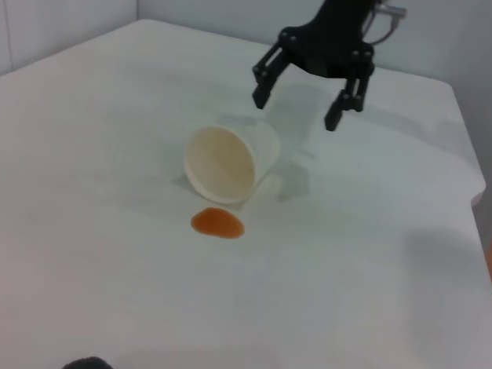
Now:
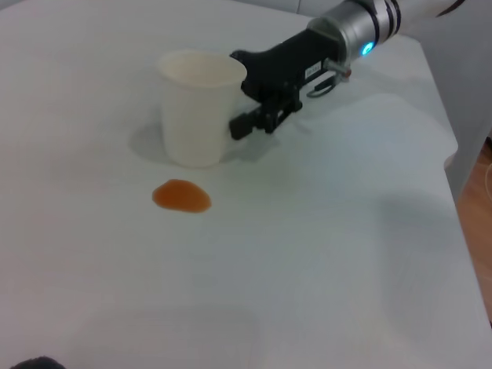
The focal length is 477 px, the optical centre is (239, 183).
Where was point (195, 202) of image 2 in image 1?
[230, 229]
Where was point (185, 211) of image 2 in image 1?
[220, 237]
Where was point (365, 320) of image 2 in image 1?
[388, 346]
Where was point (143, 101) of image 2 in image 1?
[185, 136]
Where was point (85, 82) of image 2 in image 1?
[132, 118]
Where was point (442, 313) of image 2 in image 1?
[464, 343]
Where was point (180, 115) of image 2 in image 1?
[218, 149]
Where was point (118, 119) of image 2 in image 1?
[162, 152]
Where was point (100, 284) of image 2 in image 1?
[142, 299]
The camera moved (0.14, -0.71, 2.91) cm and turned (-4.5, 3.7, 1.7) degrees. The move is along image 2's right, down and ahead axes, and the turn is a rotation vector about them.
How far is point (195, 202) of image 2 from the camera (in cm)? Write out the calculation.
Match in image 1: (230, 229)
Lens distortion: small
Corrected for the turn = (230, 229) rotated by (4.5, -3.7, -1.7) degrees = (200, 192)
Shift in y = 192 − 202 = -10 px
Pixels from centre = 192 − 183 = 9 px
Depth = (focal length × move down − pixels from centre × move ahead) / shift = (477 × (-0.71) − 9 × 2.91) / (-10) = (-338.67 − 26.19) / (-10) = -364.86 / (-10) = 36.5 cm
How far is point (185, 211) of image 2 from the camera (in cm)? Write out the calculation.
Match in image 1: (220, 237)
Lens distortion: small
Corrected for the turn = (220, 237) rotated by (4.5, -3.7, -1.7) degrees = (190, 200)
Shift in y = 200 − 211 = -11 px
Pixels from centre = 200 − 183 = 17 px
Depth = (focal length × move down − pixels from centre × move ahead) / shift = (477 × (-0.71) − 17 × 2.91) / (-11) = (-338.67 − 49.47) / (-11) = -388.14 / (-11) = 35.3 cm
